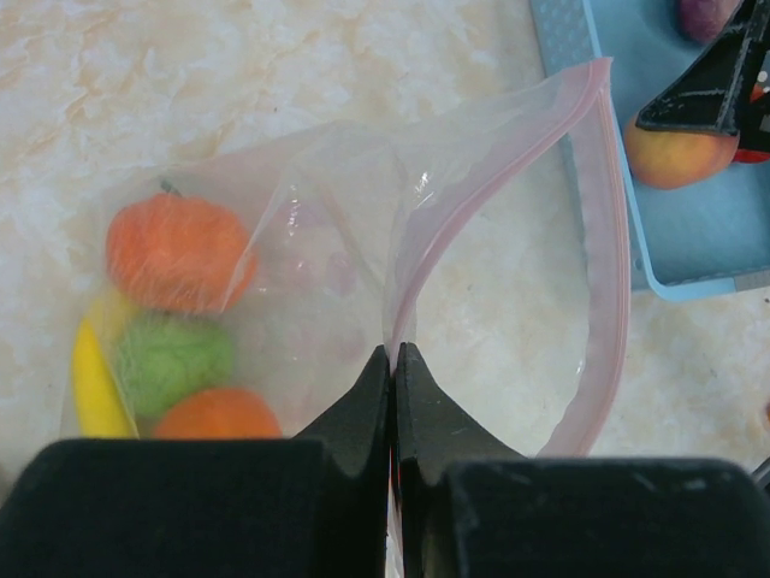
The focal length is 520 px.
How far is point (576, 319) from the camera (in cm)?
41.9
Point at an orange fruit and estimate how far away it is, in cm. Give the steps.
Position in the image: (177, 237)
Edges: (106, 243), (255, 263)
Size in pixels = sqrt((255 - 106)^2 + (263 - 243)^2) = 150 px
Physical size ≈ 9.6 cm
Distance = focal length * physical size / size in pixels = 520 * 9.6 / 150 = 33.3 cm
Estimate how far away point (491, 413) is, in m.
0.40
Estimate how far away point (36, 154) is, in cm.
36.3
